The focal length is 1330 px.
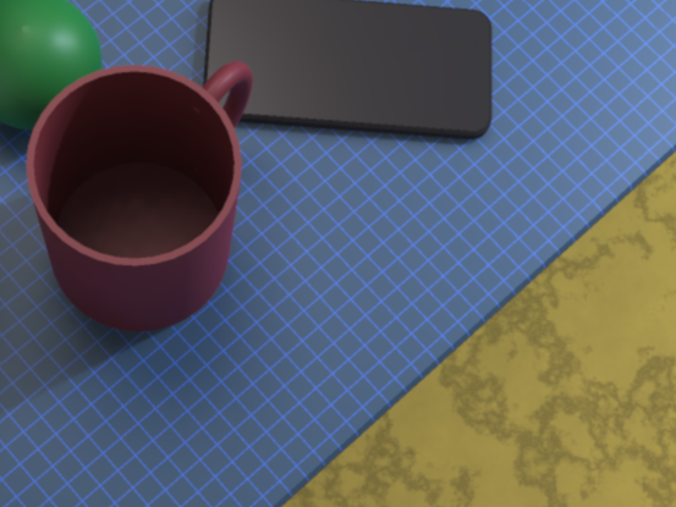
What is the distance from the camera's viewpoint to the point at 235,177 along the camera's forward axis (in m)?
0.549

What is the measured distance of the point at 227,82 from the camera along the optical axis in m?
0.579

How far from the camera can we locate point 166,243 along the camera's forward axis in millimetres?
648

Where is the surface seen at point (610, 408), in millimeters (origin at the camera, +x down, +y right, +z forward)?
(156, 274, 1356)

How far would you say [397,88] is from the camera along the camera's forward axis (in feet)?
2.241

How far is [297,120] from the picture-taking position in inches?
26.46

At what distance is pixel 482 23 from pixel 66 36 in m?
0.220

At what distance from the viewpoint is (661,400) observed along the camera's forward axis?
136.5 cm

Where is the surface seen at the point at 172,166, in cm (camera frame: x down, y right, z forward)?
(-4.3, -8.2, 65.6)

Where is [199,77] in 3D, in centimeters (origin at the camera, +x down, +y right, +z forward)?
(-9.0, -7.1, 68.0)

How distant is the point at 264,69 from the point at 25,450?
225 mm

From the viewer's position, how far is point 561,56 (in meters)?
0.709

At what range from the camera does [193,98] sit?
567 mm

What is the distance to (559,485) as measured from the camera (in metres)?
1.326
